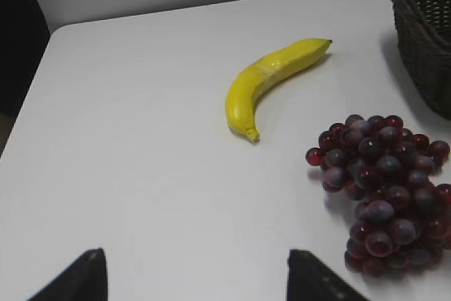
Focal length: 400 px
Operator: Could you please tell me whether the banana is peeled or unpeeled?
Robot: It is unpeeled.
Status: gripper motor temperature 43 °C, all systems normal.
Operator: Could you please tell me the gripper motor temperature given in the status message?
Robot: The status message gives the gripper motor temperature as 43 °C.
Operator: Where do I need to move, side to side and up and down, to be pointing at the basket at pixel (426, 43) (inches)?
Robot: Right 8.3 in, up 2.0 in.
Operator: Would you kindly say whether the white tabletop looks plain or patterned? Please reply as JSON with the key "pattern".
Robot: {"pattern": "plain"}
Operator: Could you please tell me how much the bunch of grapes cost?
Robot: I'm sorry, but the price of the grapes can't be told from the photo.
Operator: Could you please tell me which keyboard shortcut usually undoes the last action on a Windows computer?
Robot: Ctrl+Z.
